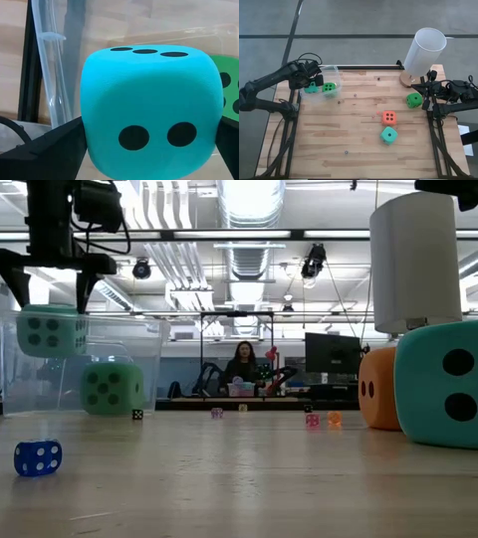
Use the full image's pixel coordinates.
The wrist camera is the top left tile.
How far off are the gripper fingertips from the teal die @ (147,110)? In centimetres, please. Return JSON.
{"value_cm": 3.1}
